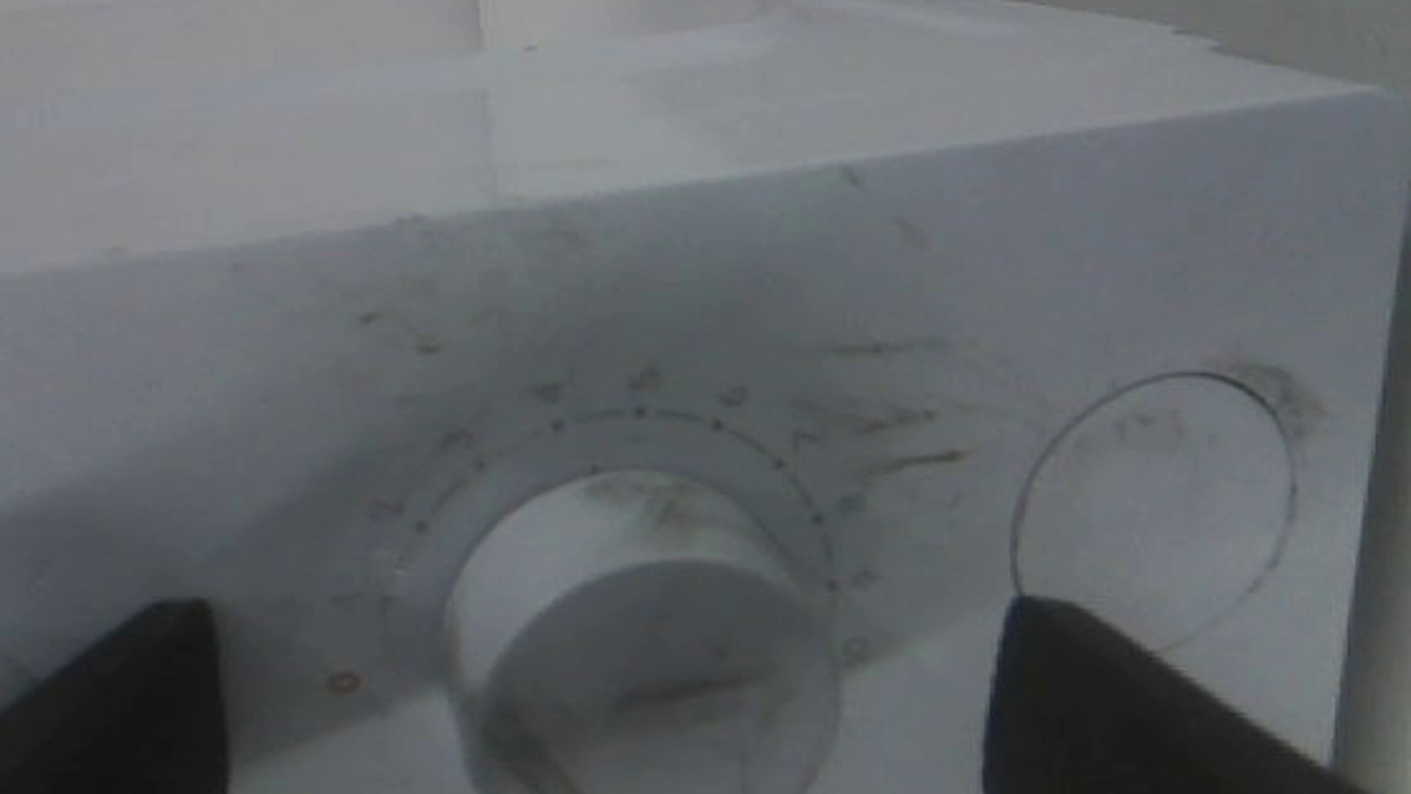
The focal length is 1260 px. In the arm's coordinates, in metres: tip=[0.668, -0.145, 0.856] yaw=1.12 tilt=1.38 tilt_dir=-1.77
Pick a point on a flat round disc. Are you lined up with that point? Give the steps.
Flat round disc: at (1155, 506)
Spot straight below the gripper: (599, 692)
Error right in the image ≈ -0.014 m, after correcting for the viewing angle (in raw pixels, the point is right of the landing spot)
Error up in the image ≈ 0.001 m
Image right, in the arm's axes = (cos(yaw), sin(yaw)) = (cos(1.12), sin(1.12)) = (0.436, 0.900)
Image up, in the arm's axes = (-sin(yaw), cos(yaw)) = (-0.900, 0.436)
Move = error right × image right + error up × image up = -0.014 × (0.436, 0.900) + 0.001 × (-0.900, 0.436) = (-0.007, -0.012) m
Target = tip + move = (0.668, -0.145) + (-0.007, -0.012) = (0.661, -0.157) m
Length of the move = √((-0.007)² + (-0.012)²) = 0.014 m
Lined up (within 0.02 m)? 0.014 < 0.02, so yes
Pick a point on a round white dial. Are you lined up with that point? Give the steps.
Round white dial: at (643, 655)
Spot straight below the gripper: (599, 692)
Error right in the image ≈ 0.001 m
Error up in the image ≈ 0.006 m
Image right, in the arm's axes = (cos(yaw), sin(yaw)) = (cos(1.12), sin(1.12)) = (0.436, 0.900)
Image up, in the arm's axes = (-sin(yaw), cos(yaw)) = (-0.900, 0.436)
Move = error right × image right + error up × image up = 0.001 × (0.436, 0.900) + 0.006 × (-0.900, 0.436) = (-0.005, 0.004) m
Target = tip + move = (0.668, -0.145) + (-0.005, 0.004) = (0.663, -0.141) m
Length of the move = √((-0.005)² + 0.004²) = 0.006 m
Lined up (within 0.02 m)? 0.006 < 0.02, so yes
